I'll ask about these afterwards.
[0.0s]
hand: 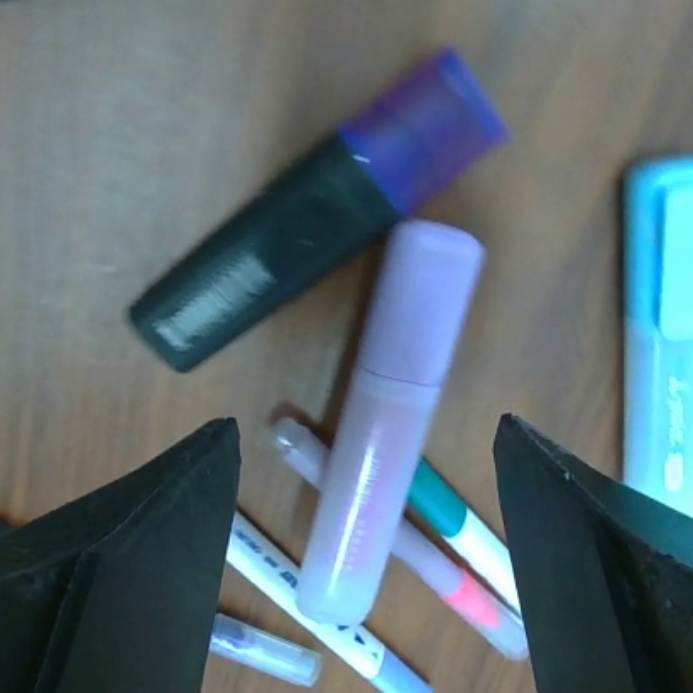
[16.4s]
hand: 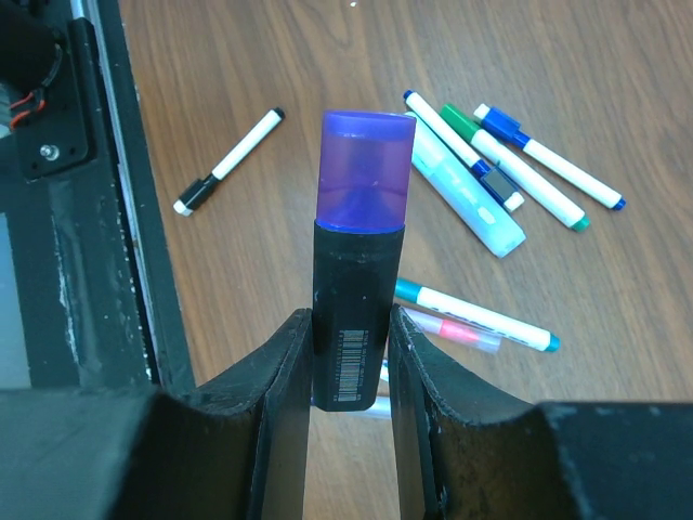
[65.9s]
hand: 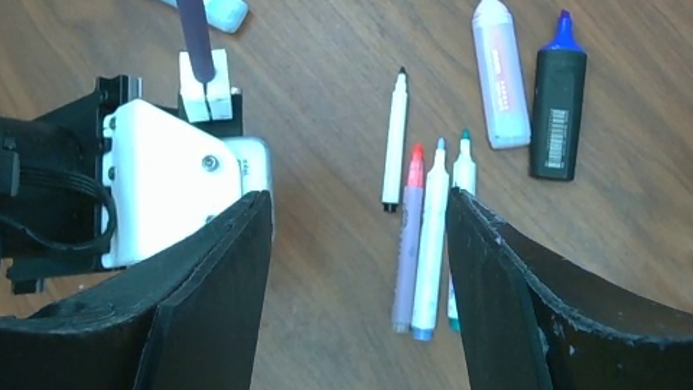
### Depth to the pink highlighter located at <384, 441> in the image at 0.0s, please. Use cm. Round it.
Roughly 18 cm from the viewpoint.

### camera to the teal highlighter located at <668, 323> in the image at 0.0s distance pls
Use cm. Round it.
The depth is 18 cm.

